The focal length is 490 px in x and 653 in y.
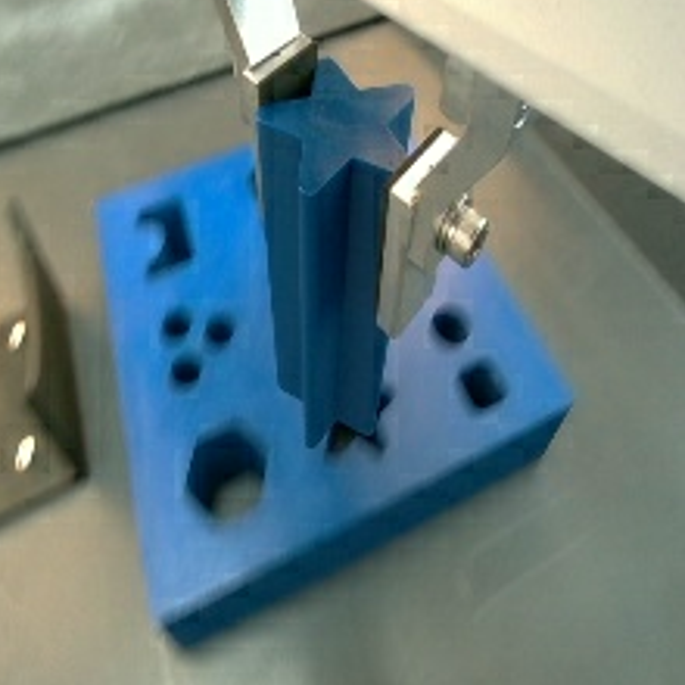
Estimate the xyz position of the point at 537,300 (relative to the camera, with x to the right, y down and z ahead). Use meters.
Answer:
(0.143, -0.023, 0.366)

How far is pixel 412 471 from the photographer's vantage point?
0.817ft

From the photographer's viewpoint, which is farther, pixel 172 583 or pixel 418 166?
pixel 172 583

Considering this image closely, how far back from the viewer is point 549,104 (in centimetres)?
7.7

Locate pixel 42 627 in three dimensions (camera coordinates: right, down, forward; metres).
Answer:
(-0.165, 0.118, 0.254)

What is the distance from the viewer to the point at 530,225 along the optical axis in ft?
1.32

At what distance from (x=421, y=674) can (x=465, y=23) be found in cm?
24.0

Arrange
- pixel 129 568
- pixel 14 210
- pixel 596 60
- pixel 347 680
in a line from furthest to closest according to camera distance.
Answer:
pixel 14 210, pixel 129 568, pixel 347 680, pixel 596 60

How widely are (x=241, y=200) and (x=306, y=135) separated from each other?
0.746 ft

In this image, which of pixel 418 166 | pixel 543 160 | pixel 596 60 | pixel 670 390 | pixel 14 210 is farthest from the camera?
pixel 543 160

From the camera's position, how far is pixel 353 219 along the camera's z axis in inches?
4.99

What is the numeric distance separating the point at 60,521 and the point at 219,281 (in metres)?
0.14

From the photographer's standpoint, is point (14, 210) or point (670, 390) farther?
point (670, 390)

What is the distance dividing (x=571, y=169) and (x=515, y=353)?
0.21 meters

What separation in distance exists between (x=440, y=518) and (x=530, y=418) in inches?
2.69

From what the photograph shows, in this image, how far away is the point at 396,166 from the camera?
4.61 inches

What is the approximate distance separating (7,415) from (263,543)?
203 millimetres

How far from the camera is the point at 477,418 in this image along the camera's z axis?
0.26 meters

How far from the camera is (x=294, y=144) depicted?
12.2cm

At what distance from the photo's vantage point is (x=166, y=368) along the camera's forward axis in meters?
0.27

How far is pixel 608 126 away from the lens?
2.85 inches

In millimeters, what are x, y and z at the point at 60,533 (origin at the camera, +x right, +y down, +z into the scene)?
(-168, 86, 278)
